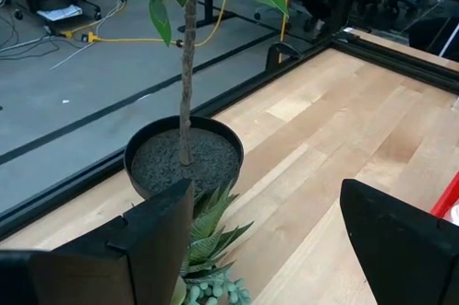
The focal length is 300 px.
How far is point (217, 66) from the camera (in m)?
2.750
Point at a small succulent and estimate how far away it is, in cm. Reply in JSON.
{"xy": [206, 277], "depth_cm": 23.8}
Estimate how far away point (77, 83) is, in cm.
239.3
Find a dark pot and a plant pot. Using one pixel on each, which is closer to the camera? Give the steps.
Dark pot: at (202, 123), depth: about 35.7 cm
Plant pot: at (154, 170), depth: about 30.6 cm
Compare the depths: 30.6 < 35.7
Closer to the camera: plant pot
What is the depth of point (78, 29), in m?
3.174
